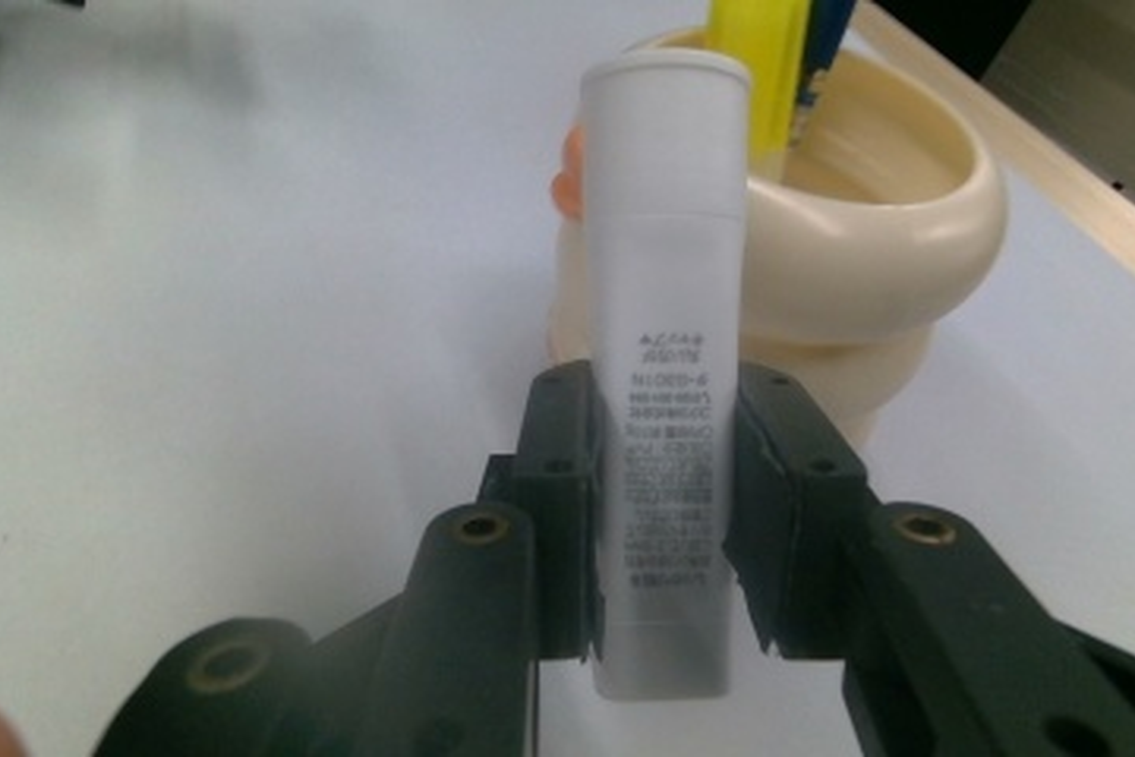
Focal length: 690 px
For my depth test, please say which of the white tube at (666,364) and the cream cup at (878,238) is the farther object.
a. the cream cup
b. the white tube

a. the cream cup

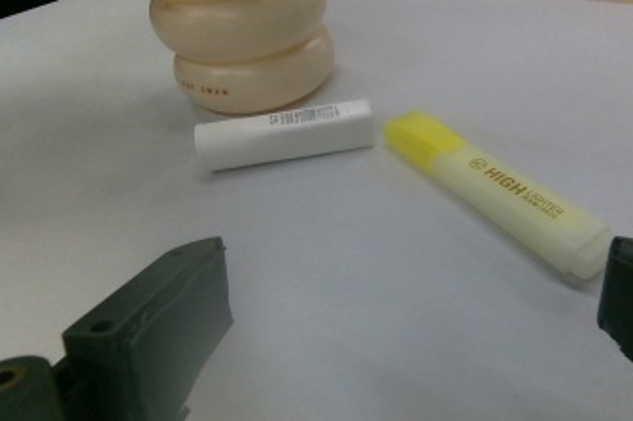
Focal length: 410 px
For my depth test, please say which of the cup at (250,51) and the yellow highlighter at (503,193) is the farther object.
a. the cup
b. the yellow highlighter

a. the cup

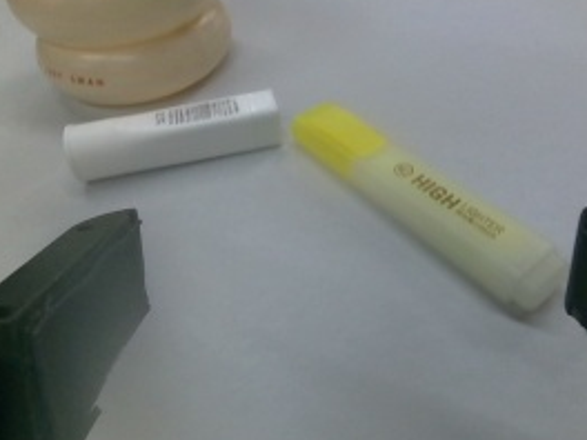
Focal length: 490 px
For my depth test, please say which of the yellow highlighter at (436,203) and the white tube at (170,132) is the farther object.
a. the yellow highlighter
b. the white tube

b. the white tube

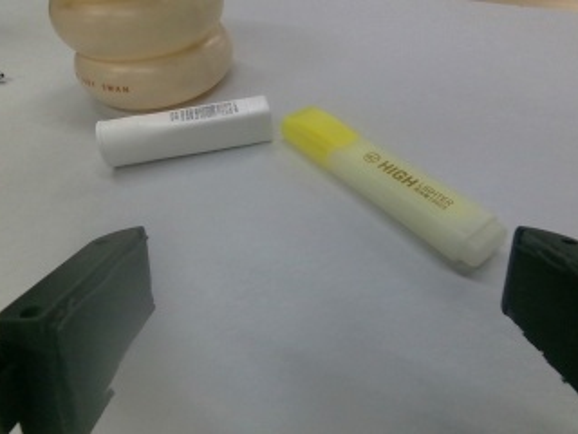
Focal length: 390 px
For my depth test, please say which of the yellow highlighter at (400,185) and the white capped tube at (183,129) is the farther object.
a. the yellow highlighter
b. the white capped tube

b. the white capped tube

